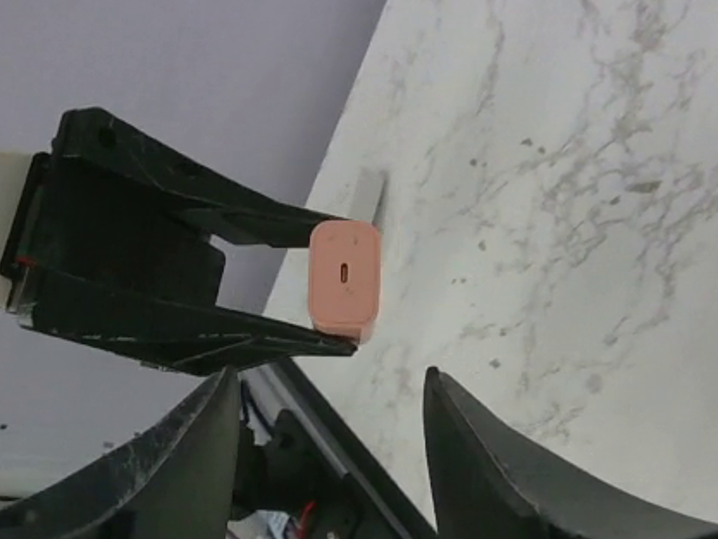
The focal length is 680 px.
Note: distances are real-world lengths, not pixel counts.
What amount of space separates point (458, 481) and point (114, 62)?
0.78 m

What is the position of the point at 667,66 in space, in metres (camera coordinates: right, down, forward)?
(0.209, -0.138, 0.465)

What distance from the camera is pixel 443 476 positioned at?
0.12 meters

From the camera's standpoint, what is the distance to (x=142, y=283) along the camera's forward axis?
0.28 m

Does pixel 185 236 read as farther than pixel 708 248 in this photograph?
No

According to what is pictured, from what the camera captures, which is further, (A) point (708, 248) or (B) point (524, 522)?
(A) point (708, 248)

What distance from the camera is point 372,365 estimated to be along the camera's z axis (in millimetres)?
656

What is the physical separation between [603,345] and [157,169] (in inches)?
12.50

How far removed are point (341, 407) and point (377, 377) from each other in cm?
6.3

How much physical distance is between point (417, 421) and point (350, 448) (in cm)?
10.3

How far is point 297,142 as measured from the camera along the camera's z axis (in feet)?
2.95

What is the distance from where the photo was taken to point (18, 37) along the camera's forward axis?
2.349 ft

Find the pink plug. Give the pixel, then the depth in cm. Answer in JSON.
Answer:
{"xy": [343, 278], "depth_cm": 25.8}

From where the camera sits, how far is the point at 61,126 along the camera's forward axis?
0.811 ft

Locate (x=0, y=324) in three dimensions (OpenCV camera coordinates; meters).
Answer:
(-0.438, 0.067, 0.804)

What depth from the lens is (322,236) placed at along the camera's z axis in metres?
0.26

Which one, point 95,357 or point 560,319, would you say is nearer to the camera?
point 560,319

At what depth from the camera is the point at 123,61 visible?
2.531ft
